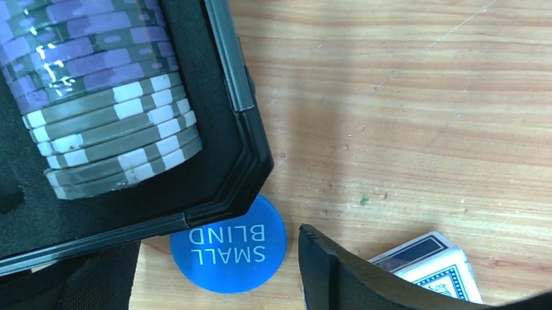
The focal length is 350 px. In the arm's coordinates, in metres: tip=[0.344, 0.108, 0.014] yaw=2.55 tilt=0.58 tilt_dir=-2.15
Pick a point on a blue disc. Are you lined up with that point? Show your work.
Blue disc: pixel (227, 252)
Going straight down, the gripper lands at: (219, 233)
Error right in the picture ≈ 0.003 m
Error up in the picture ≈ -0.009 m
Picture right, in the arm's axes = (cos(yaw), sin(yaw)) = (cos(2.55), sin(2.55)) = (-0.830, 0.558)
Picture up, in the arm's axes = (-sin(yaw), cos(yaw)) = (-0.558, -0.830)
Move = error right * picture right + error up * picture up = 0.003 * (-0.830, 0.558) + (-0.009) * (-0.558, -0.830) = (0.003, 0.009) m
Goal = tip + move = (0.344, 0.108) + (0.003, 0.009) = (0.347, 0.117) m
Distance to move = sqrt(0.003^2 + 0.009^2) = 0.009 m
Lined up (within 0.02 m)? 0.009 < 0.02, so yes
